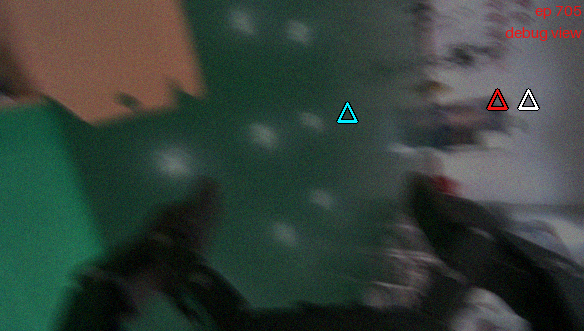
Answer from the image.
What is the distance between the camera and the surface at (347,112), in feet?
4.5 ft

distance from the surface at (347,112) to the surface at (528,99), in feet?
11.1 ft

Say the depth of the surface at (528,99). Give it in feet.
11.6 ft

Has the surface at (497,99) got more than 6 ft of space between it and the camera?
yes

